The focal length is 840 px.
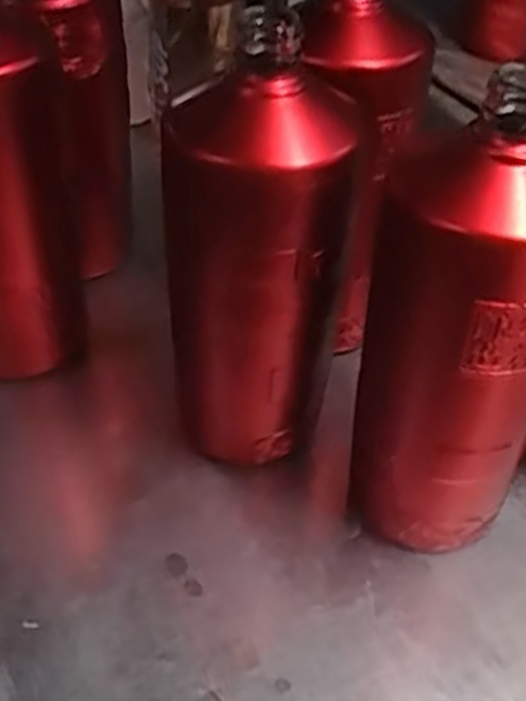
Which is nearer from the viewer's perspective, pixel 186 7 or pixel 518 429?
pixel 518 429

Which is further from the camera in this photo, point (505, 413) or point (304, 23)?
point (304, 23)

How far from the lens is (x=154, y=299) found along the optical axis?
1.749 ft

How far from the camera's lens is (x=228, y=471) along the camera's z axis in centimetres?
43.4

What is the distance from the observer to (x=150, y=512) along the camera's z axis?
0.42 m

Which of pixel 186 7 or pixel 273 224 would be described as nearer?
pixel 273 224

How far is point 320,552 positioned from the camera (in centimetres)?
40.0

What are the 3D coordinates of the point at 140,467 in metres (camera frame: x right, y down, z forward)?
(-0.064, 0.061, 0.438)

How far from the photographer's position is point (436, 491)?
375 millimetres

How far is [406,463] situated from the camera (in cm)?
37.2

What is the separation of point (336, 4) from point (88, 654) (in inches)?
12.69

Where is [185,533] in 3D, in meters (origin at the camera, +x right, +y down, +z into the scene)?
(-0.037, 0.088, 0.404)

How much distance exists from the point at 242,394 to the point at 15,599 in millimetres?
137

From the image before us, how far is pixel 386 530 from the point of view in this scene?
0.40 meters

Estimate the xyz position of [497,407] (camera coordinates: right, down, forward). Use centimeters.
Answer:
(9.6, 2.4, 34.5)

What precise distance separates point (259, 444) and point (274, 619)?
87mm

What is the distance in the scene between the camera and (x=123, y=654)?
0.35 meters

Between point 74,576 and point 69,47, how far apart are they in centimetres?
28.3

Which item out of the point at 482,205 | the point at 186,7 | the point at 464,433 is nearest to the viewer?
the point at 482,205

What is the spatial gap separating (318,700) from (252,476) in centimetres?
12.3

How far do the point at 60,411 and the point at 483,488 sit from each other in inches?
9.28

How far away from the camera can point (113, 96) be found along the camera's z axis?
1.673 feet

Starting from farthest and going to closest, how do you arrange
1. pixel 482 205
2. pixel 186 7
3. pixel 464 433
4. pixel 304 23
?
pixel 186 7 → pixel 304 23 → pixel 464 433 → pixel 482 205
